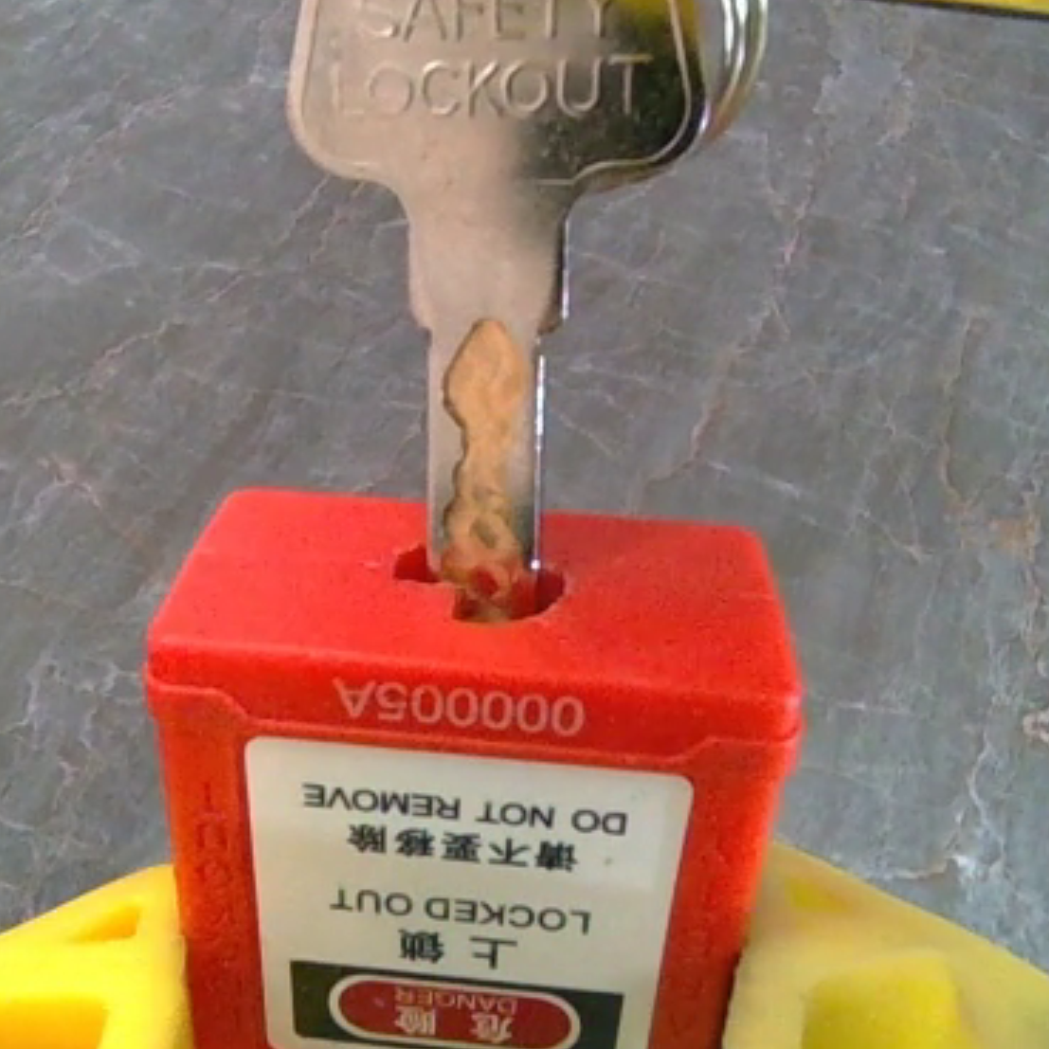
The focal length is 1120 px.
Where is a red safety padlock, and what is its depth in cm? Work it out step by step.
Pixel: (470, 845)
Opposite edges: (170, 805), (762, 854)
Apparent size = √((762 − 170)² + (854 − 805)²) = 594 px
Real size ≈ 3.7 cm
Depth = focal length × real size / apparent size = 1120 × 3.7 / 594 = 7.0 cm
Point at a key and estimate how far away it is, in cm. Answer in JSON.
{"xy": [481, 78], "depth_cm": 6.4}
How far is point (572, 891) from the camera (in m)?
0.070
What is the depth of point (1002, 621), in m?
0.230
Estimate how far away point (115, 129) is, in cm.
31.1
